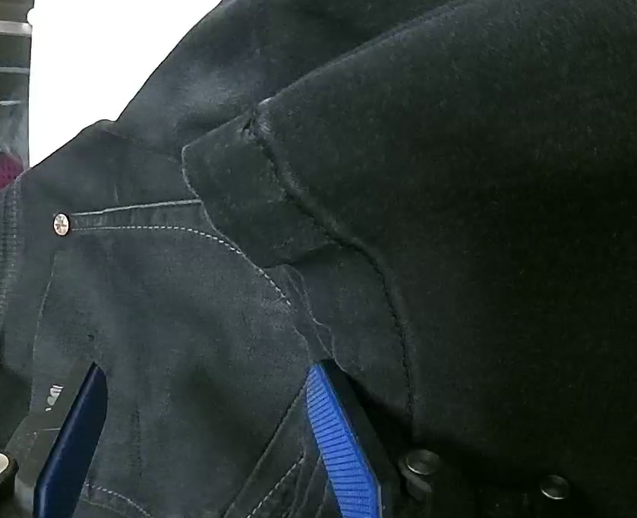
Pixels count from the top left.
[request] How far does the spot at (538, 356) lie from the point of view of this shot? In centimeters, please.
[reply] 9.6 cm
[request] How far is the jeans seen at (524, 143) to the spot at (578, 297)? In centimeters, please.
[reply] 3.3 cm
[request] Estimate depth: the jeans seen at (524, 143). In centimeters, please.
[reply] 8.4 cm
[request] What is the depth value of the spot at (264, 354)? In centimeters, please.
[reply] 15.7 cm
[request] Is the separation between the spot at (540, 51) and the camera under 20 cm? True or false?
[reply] true
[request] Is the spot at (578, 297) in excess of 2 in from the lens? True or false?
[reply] true
